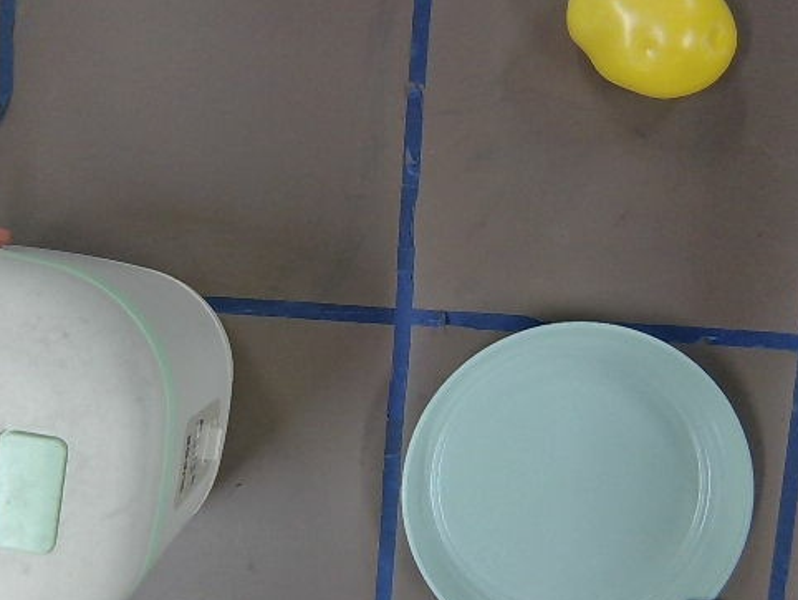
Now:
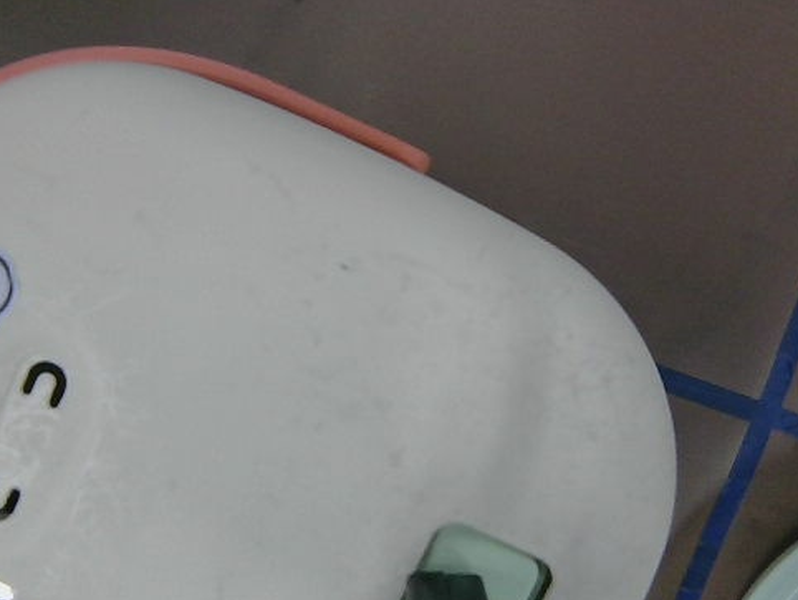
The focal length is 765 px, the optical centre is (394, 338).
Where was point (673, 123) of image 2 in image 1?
[274, 135]
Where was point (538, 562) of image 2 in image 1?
[58, 439]
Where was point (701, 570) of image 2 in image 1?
[394, 439]
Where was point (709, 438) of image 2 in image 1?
[369, 345]
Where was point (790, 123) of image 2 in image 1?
[354, 111]
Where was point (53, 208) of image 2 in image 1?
out of view
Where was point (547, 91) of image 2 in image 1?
[182, 139]
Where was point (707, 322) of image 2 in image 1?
[342, 265]
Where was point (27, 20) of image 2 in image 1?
out of view
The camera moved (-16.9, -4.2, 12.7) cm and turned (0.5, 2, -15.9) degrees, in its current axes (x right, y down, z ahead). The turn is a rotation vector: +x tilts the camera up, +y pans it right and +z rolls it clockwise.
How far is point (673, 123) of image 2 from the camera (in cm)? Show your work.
Match in image 1: (274, 135)
Lens distortion: small
With the camera's turn undone = (274, 135) rotated by (-0.5, -2, 15.9) degrees = (307, 112)
Shift in x = 307 - 673 = -366 px
Pixels from centre = 307 - 394 = -87 px
Depth = (focal length · move right - pixels from centre · move ahead) / shift = (765 · (-16.9) - (-87) · 12.7) / (-366) = (-12928.5 - (-1104.9)) / (-366) = -11823.6 / (-366) = 32.3 cm
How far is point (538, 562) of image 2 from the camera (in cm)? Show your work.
Match in image 1: (58, 439)
Lens distortion: small
With the camera's turn undone = (58, 439) rotated by (-0.5, -2, 15.9) degrees = (10, 346)
Shift in x = 10 - 538 = -528 px
Pixels from centre = 10 - 394 = -384 px
Depth = (focal length · move right - pixels from centre · move ahead) / shift = (765 · (-16.9) - (-384) · 12.7) / (-528) = (-12928.5 - (-4876.8)) / (-528) = -8051.7 / (-528) = 15.2 cm
